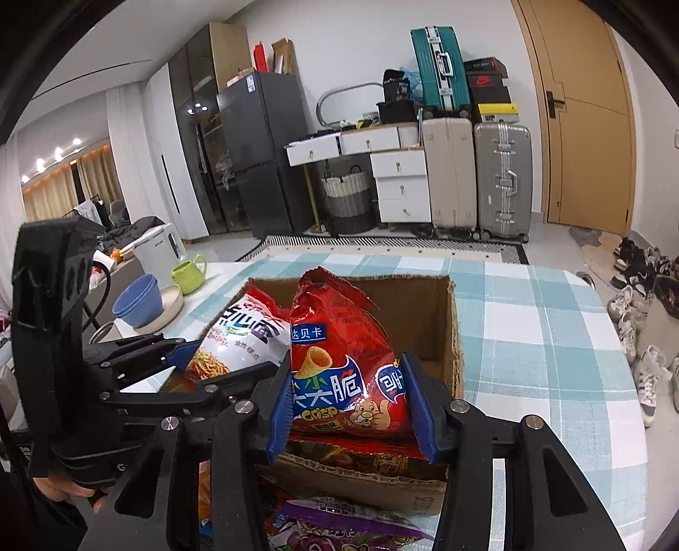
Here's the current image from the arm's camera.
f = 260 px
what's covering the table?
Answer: A checked cloth in light blue and white covers the table.
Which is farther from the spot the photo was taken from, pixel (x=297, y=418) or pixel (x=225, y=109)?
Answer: pixel (x=225, y=109)
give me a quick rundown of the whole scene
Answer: A gripper is at a cardboard box of snack bags on a table, with a red bag between its jaws. Behind it are a dark fridge, white drawers, several suitcases and a wooden door. Shoes are lined up on the floor along the right side.
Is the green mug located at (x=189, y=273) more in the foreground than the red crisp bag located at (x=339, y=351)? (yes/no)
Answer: no
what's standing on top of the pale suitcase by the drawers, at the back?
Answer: A teal suitcase
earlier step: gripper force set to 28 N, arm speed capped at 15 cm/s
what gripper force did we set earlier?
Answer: The gripper force was set to 28 N.
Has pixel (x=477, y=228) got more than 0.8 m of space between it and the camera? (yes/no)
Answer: yes
